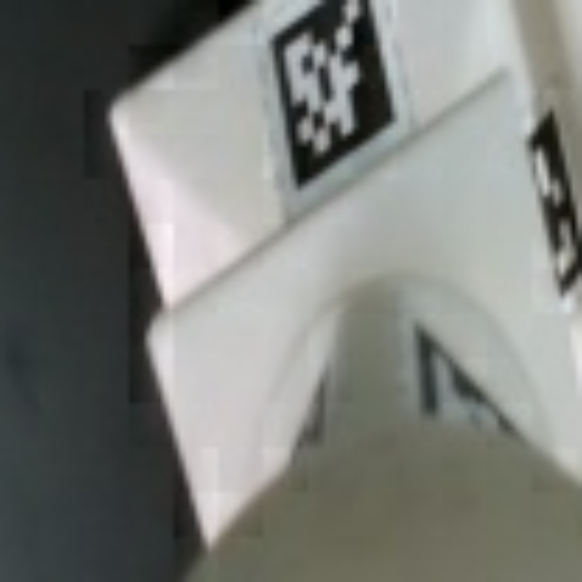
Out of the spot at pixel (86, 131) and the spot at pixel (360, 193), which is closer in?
The spot at pixel (360, 193)

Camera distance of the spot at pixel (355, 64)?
About 16.7 centimetres

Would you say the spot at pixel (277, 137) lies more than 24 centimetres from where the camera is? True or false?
False

